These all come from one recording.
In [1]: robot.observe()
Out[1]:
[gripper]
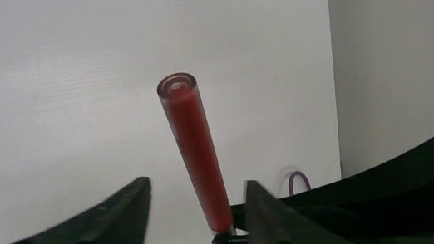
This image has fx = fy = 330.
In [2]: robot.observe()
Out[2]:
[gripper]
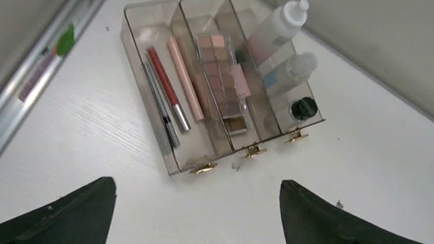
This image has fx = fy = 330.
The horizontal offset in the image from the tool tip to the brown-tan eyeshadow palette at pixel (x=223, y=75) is 2.6 centimetres right.
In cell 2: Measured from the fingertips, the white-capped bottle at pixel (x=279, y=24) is 32.7 centimetres away.
